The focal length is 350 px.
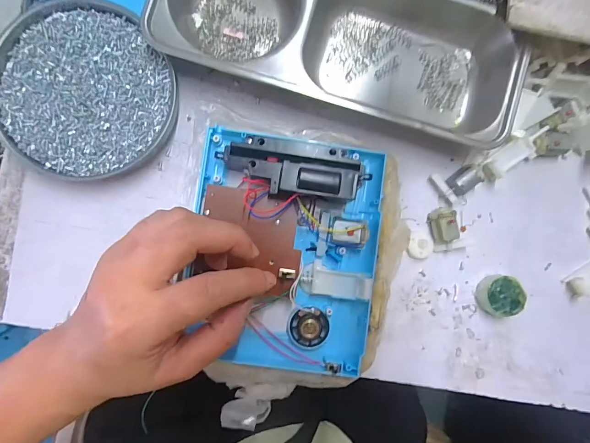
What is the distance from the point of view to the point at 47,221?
0.285 m

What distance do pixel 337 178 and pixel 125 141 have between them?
0.174m

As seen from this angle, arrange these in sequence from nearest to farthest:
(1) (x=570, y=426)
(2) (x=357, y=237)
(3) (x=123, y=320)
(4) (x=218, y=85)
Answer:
(3) (x=123, y=320)
(2) (x=357, y=237)
(4) (x=218, y=85)
(1) (x=570, y=426)

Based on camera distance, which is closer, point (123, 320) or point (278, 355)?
point (123, 320)

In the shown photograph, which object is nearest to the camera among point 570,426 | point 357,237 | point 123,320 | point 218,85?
point 123,320

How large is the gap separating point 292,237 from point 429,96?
0.171 meters

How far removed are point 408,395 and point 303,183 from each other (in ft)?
1.086

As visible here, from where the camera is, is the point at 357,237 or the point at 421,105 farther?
the point at 421,105

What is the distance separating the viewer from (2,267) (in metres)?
0.279

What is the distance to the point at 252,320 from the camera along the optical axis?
0.254m

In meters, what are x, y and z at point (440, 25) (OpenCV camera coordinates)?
(0.124, -0.167, 0.295)

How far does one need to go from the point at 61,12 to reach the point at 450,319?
15.58 inches

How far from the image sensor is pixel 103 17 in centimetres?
26.9

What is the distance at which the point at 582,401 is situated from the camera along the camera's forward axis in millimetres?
295

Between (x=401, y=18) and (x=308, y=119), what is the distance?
117 millimetres

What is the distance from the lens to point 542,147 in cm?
28.8

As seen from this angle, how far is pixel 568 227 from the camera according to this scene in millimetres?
298

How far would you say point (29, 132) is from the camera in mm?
265

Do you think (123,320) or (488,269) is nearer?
(123,320)

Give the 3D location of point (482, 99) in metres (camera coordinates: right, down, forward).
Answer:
(0.158, -0.102, 0.291)

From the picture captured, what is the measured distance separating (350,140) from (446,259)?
130mm

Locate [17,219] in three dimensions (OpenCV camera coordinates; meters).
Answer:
(-0.226, -0.002, 0.283)

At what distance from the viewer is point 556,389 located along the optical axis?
295 mm
